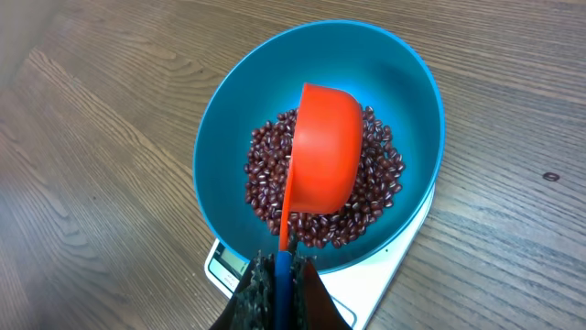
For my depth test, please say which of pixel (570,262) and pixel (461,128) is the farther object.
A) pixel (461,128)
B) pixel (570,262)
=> A
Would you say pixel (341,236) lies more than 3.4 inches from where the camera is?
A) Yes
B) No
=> A
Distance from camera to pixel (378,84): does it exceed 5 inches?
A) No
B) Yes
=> B
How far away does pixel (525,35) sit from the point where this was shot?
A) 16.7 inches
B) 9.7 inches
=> B
